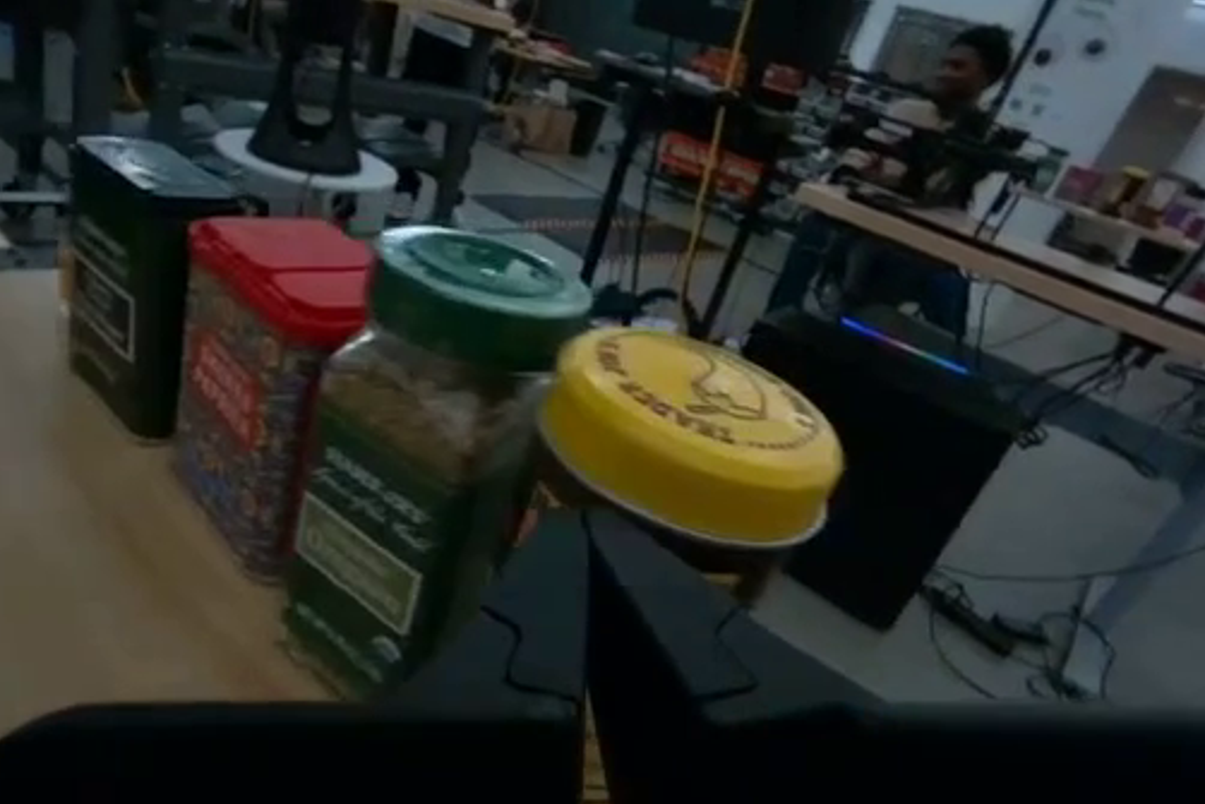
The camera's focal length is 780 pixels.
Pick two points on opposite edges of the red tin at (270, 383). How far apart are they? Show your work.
Physical size ~ 9.8 cm
Edges: (257, 574), (282, 220)
Size in pixels = sqrt((282 - 257)**2 + (574 - 220)**2) = 355 px
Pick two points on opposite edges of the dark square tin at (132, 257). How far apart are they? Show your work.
Physical size ~ 8.4 cm
Edges: (91, 387), (168, 147)
Size in pixels = sqrt((168 - 91)**2 + (387 - 147)**2) = 252 px
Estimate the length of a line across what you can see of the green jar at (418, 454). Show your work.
Physical size ~ 10.7 cm
Edges: (342, 677), (493, 236)
Size in pixels = sqrt((493 - 342)**2 + (677 - 236)**2) = 466 px
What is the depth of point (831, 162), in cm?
221.9
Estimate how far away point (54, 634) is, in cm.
18.1
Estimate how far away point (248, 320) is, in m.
0.192
